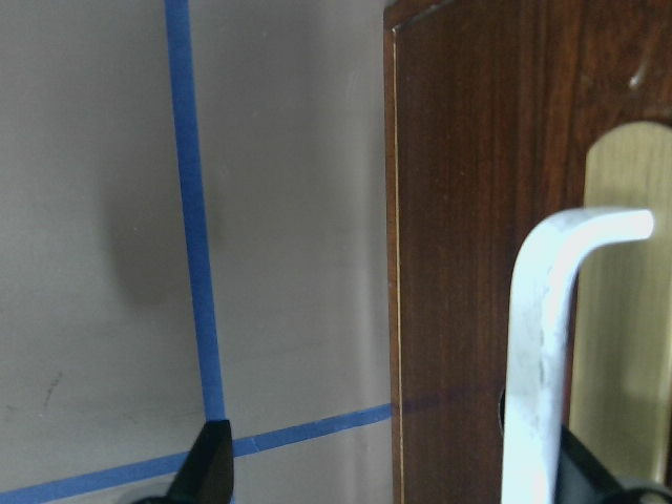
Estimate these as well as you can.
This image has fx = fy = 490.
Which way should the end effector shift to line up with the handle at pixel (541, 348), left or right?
Right
